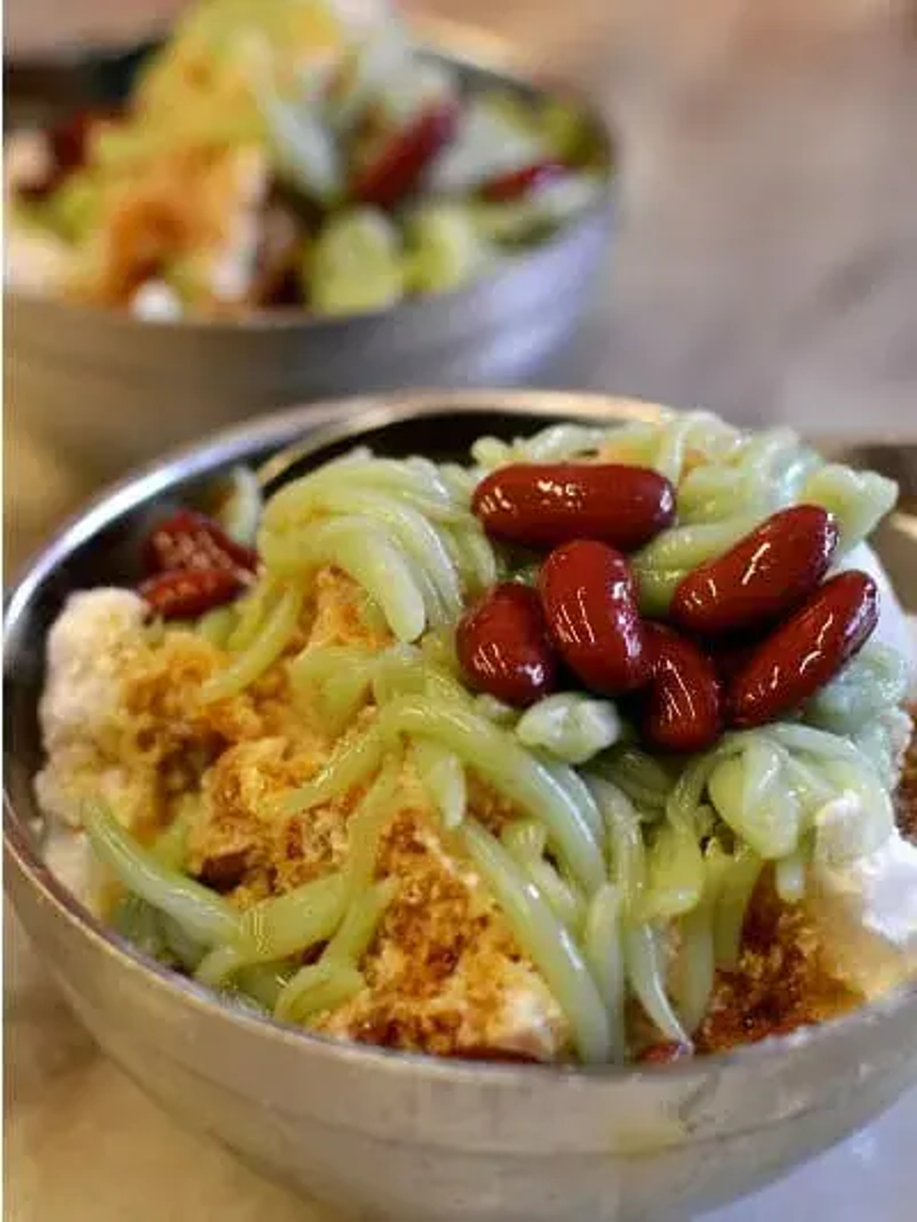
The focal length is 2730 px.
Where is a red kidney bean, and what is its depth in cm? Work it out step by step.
Location: (574, 503)
Opposite edges: (473, 503), (672, 505)
Size in pixels = √((672 − 473)² + (505 − 503)²) = 199 px
True size ≈ 1.9 cm
Distance = focal length × true size ÷ size in pixels = 2730 × 1.9 ÷ 199 = 26.1 cm
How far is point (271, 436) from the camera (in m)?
0.317
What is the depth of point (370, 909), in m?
0.246
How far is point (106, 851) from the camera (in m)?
0.260
